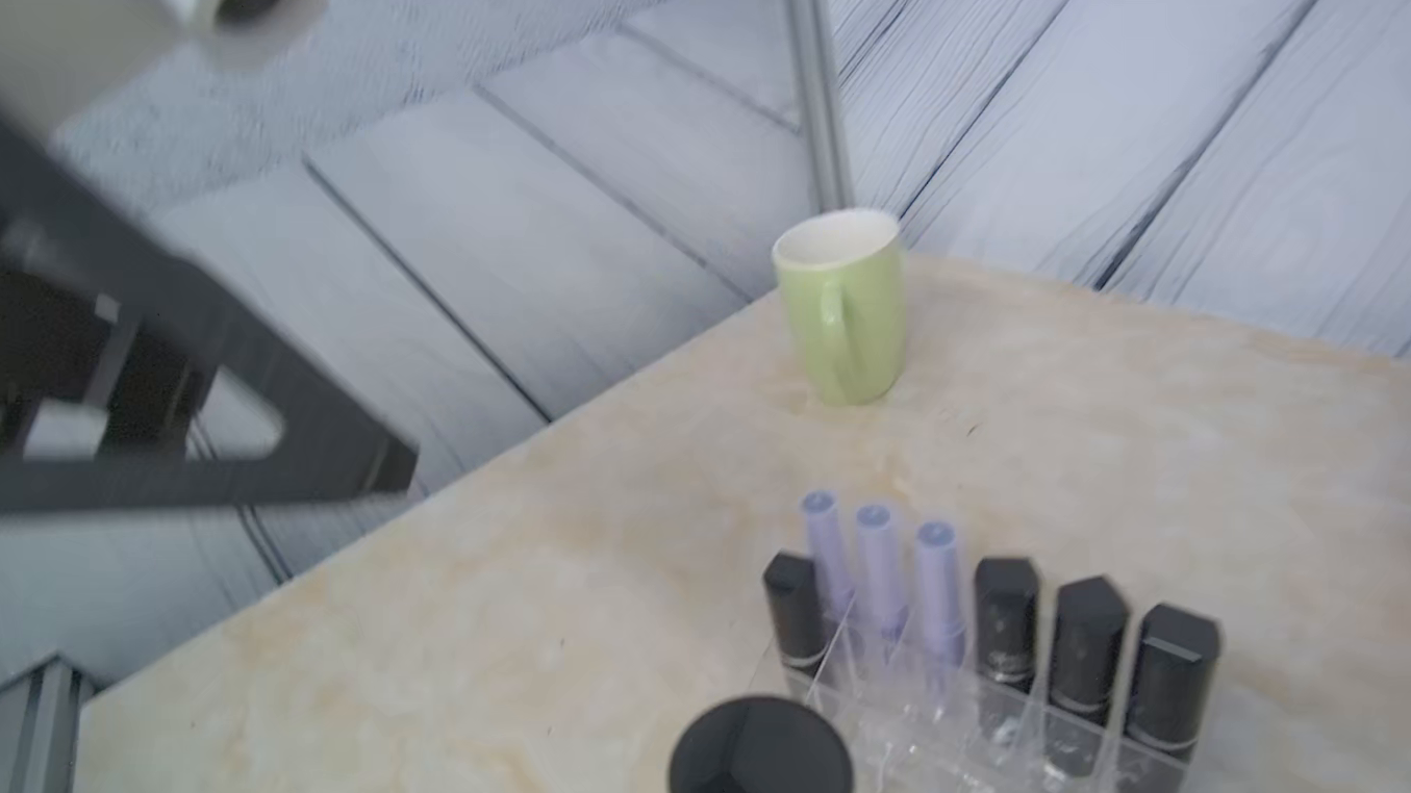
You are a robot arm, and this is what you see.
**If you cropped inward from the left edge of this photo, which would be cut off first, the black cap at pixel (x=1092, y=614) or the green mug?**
the green mug

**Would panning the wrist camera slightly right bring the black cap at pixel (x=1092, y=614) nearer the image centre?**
yes

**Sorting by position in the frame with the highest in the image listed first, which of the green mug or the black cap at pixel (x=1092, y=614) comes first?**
the green mug

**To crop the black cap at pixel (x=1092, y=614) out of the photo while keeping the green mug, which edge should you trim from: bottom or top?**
bottom

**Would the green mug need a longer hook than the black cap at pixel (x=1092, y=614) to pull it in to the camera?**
yes

